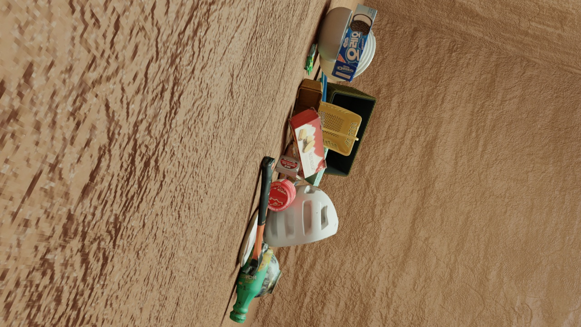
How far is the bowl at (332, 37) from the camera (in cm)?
105.5
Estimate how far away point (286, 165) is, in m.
1.135
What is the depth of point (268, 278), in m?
1.202
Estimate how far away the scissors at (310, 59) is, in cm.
105.7
